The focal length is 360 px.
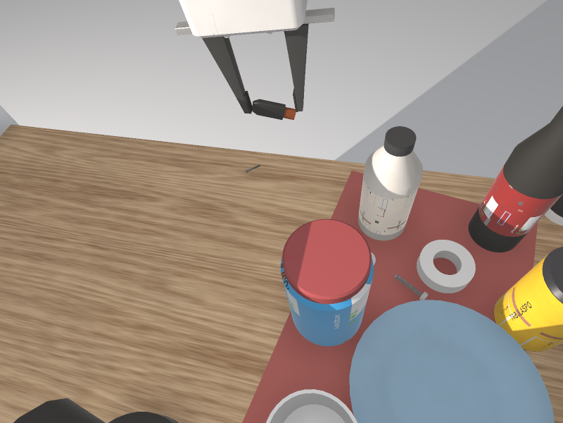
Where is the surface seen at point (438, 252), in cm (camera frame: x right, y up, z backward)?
(19.1, -4.9, -44.3)

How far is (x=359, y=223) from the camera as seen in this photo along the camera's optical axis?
1.611ft

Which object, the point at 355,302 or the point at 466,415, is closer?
the point at 355,302

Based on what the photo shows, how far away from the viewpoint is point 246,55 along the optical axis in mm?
2228

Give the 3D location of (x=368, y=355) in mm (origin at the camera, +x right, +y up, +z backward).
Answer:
(94, -155, -392)

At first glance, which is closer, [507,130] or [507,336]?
[507,336]

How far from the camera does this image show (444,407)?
1.201 feet

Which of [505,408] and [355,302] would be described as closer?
[355,302]

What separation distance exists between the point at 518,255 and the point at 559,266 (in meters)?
0.146

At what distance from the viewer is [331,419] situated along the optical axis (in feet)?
1.216

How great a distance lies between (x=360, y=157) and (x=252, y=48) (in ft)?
3.626

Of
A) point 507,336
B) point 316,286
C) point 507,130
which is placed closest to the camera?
point 316,286

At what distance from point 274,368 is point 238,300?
9.3cm

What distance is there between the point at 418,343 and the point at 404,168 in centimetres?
19.4

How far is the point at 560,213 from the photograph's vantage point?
1.492 ft

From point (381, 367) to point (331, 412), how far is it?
0.070 meters

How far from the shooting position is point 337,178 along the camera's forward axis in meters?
0.548

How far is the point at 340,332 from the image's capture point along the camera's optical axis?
1.206ft

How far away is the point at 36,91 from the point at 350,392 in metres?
2.635

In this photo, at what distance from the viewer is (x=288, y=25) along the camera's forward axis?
0.265 meters

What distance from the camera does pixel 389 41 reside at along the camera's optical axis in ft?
7.050

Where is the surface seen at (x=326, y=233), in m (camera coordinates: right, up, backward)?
(0.040, -0.019, -0.326)

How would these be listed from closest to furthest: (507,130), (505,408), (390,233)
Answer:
(505,408), (390,233), (507,130)
